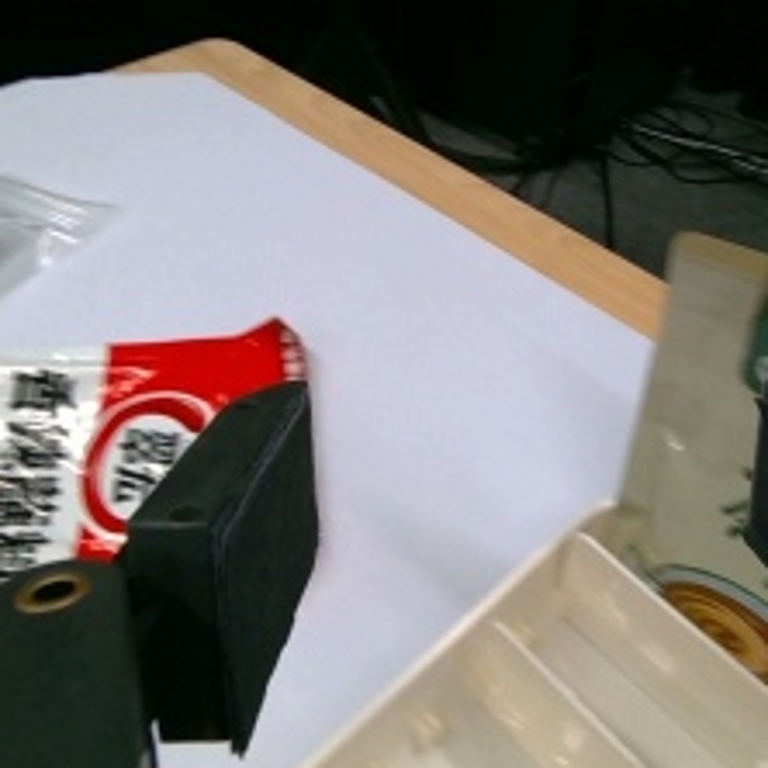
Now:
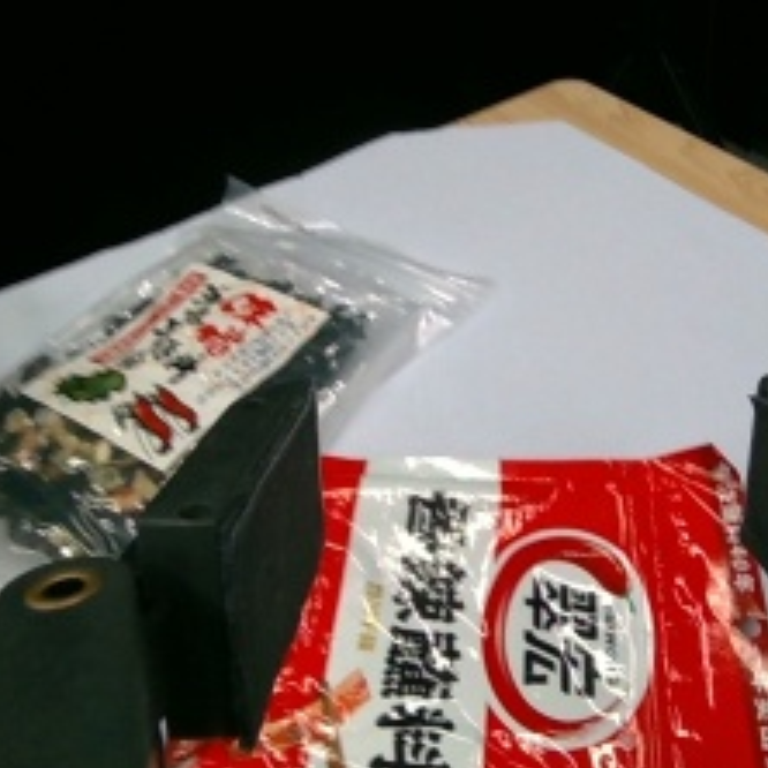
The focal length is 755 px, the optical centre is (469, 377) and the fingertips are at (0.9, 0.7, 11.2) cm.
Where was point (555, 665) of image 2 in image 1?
[139, 486]
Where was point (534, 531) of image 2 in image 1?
[135, 395]
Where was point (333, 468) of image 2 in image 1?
out of view
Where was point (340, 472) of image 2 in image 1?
out of view
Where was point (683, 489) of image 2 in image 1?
[259, 354]
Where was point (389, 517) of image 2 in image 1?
out of view
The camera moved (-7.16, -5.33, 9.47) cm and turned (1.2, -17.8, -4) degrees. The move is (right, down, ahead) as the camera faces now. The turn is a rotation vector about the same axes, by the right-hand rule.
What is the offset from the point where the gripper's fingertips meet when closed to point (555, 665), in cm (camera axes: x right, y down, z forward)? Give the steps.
Same point in image 1: (139, 486)
Lens distortion: small
Without the rotation = (139, 486) rotated by (-1.2, 17.8, 4) degrees = (385, 479)
Shift in y = 479 − 665 = -186 px
Pixels from centre = 479 − 377 = 102 px
Depth = (focal length × move down − pixels from centre × move ahead) ÷ shift = (755 × (-5.33) − 102 × 9.47) ÷ (-186) = (-4024.15 − 965.94) ÷ (-186) = -4990.09 ÷ (-186) = 26.8 cm
Right of the camera = (x − centre x) × depth ÷ focal length = (555 − 469) × 26.8 ÷ 755 = 3.1 cm
Down from the camera = (y − centre y) × depth ÷ focal length = (665 − 377) × 26.8 ÷ 755 = 10.2 cm
Offset = (right, down, depth) − fingertips = (3.1, 10.2, 26.8) − (0.9, 0.7, 11.2) = (2.2, 9.5, 15.6) cm
If I closed now, would that point be between the fingertips? no
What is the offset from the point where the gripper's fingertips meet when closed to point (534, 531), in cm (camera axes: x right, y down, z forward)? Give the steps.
Same point in image 1: (135, 395)
Lens distortion: small
Without the rotation = (135, 395) rotated by (-1.2, 17.8, 4) degrees = (388, 395)
Shift in x = 388 − 534 = -146 px
Pixels from centre = 388 − 469 = -81 px
Depth = (focal length × move right − pixels from centre × move ahead) ÷ shift = (755 × (-7.16) − (-81) × 9.47) ÷ (-146) = (-5405.8 − (-767.07)) ÷ (-146) = -4638.73 ÷ (-146) = 31.8 cm
Right of the camera = (x − centre x) × depth ÷ focal length = (534 − 469) × 31.8 ÷ 755 = 2.7 cm
Down from the camera = (y − centre y) × depth ÷ focal length = (531 − 377) × 31.8 ÷ 755 = 6.5 cm
Offset = (right, down, depth) − fingertips = (2.7, 6.5, 31.8) − (0.9, 0.7, 11.2) = (1.8, 5.8, 20.6) cm
If I closed now, would that point be between the fingertips? no
